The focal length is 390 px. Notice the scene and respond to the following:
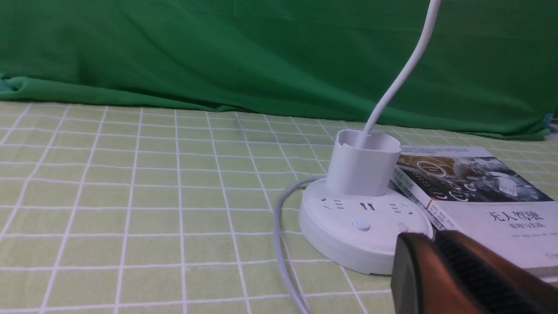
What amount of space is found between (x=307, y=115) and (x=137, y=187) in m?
0.338

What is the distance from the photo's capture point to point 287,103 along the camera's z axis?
653 millimetres

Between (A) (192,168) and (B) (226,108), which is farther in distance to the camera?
(B) (226,108)

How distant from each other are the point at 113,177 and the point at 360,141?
0.270 m

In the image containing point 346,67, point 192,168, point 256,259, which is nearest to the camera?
point 256,259

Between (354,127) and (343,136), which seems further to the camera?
(354,127)

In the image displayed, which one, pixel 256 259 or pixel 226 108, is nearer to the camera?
pixel 256 259

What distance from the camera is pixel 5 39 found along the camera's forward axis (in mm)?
539

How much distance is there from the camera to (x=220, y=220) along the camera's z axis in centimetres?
39.6

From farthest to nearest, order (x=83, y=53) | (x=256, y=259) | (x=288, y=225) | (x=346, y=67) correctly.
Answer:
1. (x=346, y=67)
2. (x=83, y=53)
3. (x=288, y=225)
4. (x=256, y=259)

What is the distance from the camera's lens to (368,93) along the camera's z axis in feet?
2.221

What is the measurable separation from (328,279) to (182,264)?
0.129 m

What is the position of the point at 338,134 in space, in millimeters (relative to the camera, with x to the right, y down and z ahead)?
(62, -29, 419)

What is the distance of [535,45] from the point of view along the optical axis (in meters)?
0.699

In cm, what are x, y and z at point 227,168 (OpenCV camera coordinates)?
(-6.5, 0.9, 48.5)

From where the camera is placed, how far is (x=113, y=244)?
0.343 meters

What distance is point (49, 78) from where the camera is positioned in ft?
1.878

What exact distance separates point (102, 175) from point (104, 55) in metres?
0.232

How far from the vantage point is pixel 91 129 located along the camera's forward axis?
514mm

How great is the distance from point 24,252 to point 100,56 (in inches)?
13.58

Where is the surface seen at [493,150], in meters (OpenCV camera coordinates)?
(0.378, -0.020, 0.703)

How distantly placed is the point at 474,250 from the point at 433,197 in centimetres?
34.8

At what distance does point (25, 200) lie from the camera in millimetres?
373
